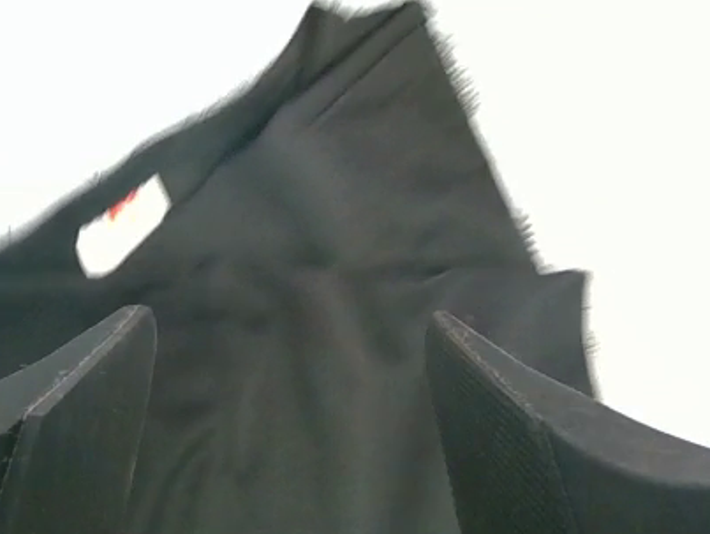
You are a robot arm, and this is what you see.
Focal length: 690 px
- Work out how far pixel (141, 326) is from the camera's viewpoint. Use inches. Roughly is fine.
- roughly 6 in
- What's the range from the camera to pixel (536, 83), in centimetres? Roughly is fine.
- roughly 29 cm
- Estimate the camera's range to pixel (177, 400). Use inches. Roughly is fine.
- roughly 9 in
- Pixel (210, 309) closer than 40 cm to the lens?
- yes
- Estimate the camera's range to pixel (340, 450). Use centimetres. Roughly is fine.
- roughly 24 cm
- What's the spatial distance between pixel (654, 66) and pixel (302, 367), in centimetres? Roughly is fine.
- roughly 21 cm
